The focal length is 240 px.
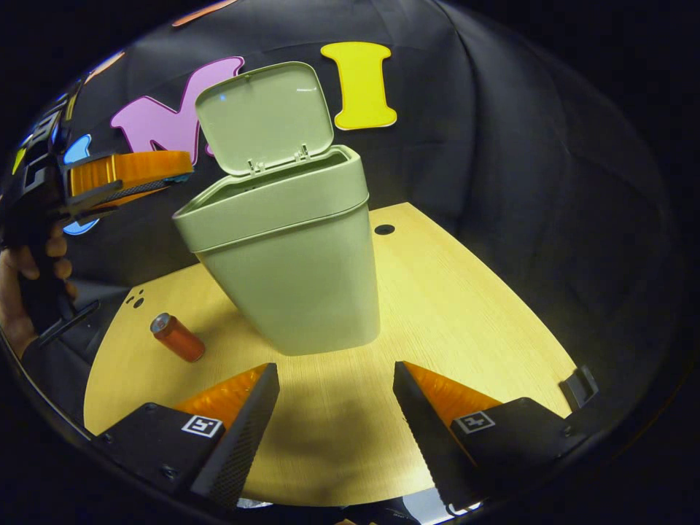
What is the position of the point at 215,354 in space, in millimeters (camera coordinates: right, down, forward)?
(-256, 199, 367)

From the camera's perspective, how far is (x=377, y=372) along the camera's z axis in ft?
0.970

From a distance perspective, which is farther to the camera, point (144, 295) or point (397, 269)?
point (144, 295)

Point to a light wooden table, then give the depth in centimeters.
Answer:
[463, 306], 35.6 centimeters

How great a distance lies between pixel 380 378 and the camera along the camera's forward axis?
28.6 cm

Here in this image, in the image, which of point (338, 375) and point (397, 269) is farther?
point (397, 269)

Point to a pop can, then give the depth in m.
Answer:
(177, 337), 0.312 m

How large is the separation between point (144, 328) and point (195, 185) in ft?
1.589

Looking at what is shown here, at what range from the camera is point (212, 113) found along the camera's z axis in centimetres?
24.2

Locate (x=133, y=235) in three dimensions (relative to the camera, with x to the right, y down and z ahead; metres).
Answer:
(-0.650, -0.101, 0.477)

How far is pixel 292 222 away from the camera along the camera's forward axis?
0.620 feet

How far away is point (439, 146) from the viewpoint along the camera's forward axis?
54.4 cm

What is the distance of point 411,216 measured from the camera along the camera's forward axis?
627mm

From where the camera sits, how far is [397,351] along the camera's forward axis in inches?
12.54

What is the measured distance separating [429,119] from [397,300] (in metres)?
0.518

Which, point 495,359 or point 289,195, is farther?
point 495,359

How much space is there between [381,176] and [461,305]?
42.4cm

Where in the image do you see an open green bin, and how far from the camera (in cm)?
(295,277), 23.0 cm

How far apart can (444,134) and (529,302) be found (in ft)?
1.978

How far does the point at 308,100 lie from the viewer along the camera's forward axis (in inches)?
10.46
